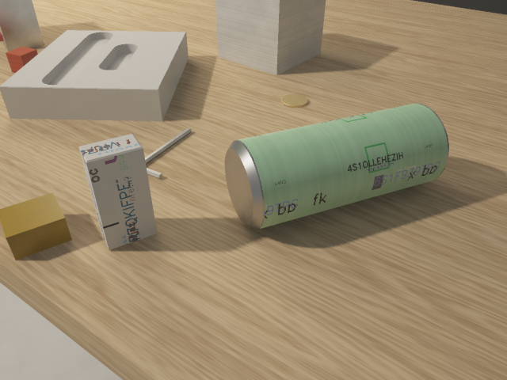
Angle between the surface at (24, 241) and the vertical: 0 degrees
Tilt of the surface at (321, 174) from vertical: 29 degrees
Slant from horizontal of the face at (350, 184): 84 degrees
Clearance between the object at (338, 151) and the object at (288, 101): 10.2 cm
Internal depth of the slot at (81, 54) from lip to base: 0.8 cm
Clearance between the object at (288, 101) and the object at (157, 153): 9.4 cm
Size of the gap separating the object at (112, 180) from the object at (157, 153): 4.1 cm
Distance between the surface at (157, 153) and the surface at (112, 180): 10.4 cm
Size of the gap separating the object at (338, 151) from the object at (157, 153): 5.5 cm
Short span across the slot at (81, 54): 2.7 cm
